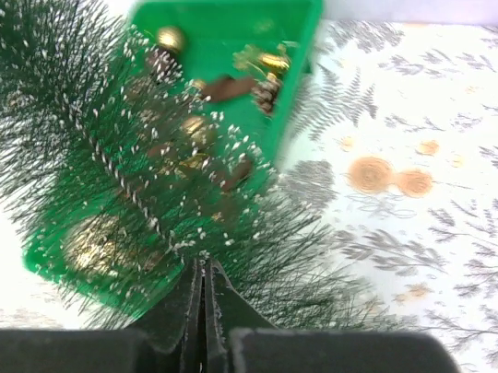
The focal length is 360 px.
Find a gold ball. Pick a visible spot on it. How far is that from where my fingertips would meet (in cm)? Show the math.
Where the fingertips would meet: pixel (202, 270), depth ~ 14.9 cm
Gold ball: pixel (171, 37), depth ~ 46.4 cm
Ahead = object depth - fingertip depth = 46.4 - 14.9 = 31.5 cm
Right of the fingertips ~ -4.4 cm
Down from the fingertips ~ -26.0 cm
Total distance = sqrt(ahead**2 + right**2 + down**2) = sqrt(31.5**2 + (-4.4)**2 + (-26.0)**2) = 41.1 cm
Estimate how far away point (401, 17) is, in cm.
38.3
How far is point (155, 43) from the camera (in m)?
0.48
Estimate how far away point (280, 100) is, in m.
0.34
